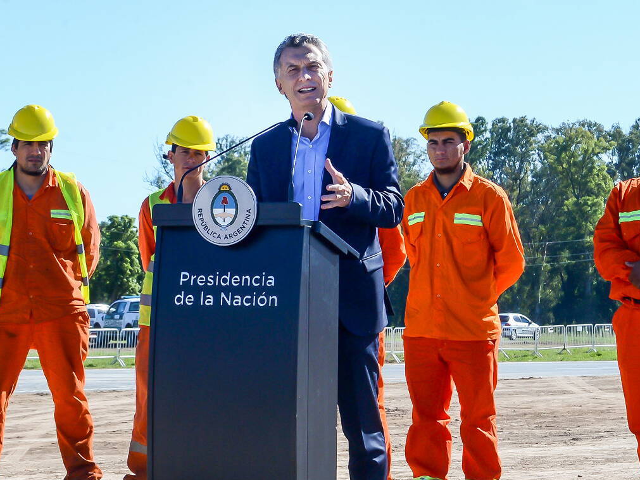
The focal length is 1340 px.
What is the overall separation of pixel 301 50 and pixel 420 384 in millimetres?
3389

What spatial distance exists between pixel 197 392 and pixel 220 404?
0.33 feet

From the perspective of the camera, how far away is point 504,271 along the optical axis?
861 cm

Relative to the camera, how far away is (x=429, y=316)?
8.39m

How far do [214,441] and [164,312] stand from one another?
531 millimetres

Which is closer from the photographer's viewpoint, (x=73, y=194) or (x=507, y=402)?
(x=73, y=194)

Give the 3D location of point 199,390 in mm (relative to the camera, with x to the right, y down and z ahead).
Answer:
(-459, 573, 5143)

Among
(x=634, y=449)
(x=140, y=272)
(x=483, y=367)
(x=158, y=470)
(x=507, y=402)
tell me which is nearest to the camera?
(x=158, y=470)

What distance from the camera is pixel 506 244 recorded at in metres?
8.62

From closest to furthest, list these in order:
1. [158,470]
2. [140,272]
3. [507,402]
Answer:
1. [158,470]
2. [507,402]
3. [140,272]

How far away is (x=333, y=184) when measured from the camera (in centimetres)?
535

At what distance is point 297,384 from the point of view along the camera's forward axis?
5.03 metres

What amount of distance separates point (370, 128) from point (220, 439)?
5.02 ft

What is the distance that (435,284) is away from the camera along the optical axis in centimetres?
846

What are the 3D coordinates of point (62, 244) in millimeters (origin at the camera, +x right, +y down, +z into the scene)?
(-1689, 27, 8812)

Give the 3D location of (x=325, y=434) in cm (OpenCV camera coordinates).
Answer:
(2, 76, 529)

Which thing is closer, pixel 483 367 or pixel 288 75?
pixel 288 75

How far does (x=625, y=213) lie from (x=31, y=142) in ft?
12.5

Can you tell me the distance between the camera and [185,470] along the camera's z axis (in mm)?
5156

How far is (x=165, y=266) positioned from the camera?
527 cm

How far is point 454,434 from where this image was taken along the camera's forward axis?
1576 centimetres

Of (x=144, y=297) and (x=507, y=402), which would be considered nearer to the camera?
(x=144, y=297)

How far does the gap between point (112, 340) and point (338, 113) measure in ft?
106
